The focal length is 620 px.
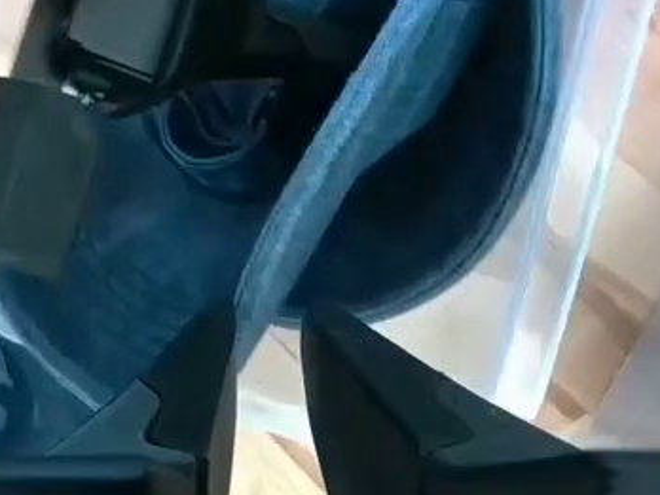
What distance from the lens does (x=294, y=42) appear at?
0.146 metres

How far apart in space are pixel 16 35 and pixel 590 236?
32.5cm

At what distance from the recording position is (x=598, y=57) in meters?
0.279

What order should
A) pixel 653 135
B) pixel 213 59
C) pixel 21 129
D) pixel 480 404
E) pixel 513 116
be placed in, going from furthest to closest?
pixel 653 135, pixel 513 116, pixel 213 59, pixel 21 129, pixel 480 404

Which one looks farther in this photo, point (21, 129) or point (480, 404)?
point (21, 129)

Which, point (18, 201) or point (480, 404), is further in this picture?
point (18, 201)

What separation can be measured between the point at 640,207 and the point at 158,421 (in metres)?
0.269

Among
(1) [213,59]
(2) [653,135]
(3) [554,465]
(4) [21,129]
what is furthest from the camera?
(2) [653,135]

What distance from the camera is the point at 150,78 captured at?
122 mm

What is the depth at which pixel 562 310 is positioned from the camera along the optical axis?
0.985 feet

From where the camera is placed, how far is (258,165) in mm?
200

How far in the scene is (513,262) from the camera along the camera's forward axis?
0.990 ft

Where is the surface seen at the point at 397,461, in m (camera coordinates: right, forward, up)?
(0.007, 0.071, -0.024)

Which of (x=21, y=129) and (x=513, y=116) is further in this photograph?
(x=513, y=116)

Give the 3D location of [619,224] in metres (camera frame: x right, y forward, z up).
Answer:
(0.122, 0.288, 0.010)

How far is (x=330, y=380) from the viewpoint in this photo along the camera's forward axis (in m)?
0.092

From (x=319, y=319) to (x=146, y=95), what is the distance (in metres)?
0.064

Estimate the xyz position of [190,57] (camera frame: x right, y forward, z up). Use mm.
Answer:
(-29, 124, 39)

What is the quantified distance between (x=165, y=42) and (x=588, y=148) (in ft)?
0.713

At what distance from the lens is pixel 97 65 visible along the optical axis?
0.391ft

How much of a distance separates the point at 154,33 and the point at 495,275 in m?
0.222

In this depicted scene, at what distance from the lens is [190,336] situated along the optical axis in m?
0.086
